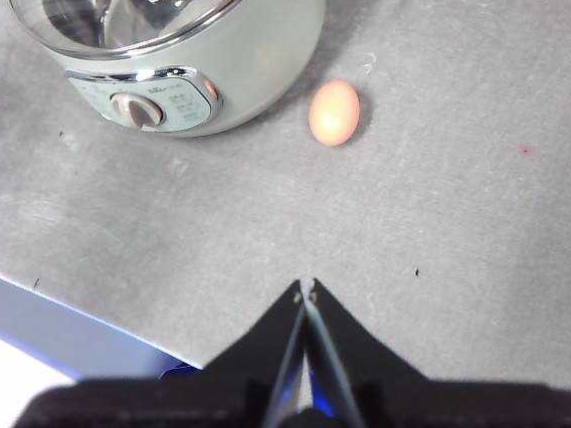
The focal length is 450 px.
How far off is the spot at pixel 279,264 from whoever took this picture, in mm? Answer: That's 382 mm.
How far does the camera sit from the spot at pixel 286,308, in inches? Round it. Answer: Around 4 in.
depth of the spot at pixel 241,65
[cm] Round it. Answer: 35 cm.
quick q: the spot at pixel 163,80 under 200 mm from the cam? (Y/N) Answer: N.
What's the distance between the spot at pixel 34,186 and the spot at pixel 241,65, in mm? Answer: Roughly 265 mm in a straight line.
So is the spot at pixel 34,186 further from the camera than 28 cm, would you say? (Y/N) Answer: Y.
